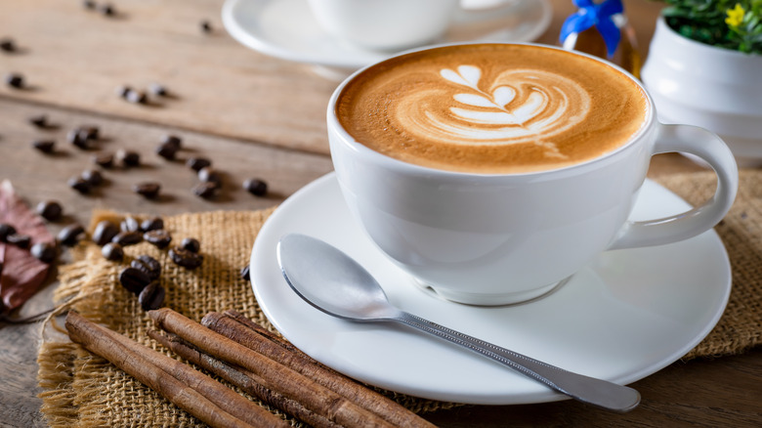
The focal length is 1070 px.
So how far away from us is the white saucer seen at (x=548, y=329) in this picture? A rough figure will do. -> 34 centimeters
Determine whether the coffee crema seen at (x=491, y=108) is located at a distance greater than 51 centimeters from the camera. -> no
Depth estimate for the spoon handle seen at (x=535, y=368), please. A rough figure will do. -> 31 centimeters
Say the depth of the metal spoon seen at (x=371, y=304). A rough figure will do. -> 34 centimeters
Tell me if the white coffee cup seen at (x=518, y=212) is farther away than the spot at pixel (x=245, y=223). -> no
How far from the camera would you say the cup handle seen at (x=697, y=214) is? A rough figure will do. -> 35 centimeters
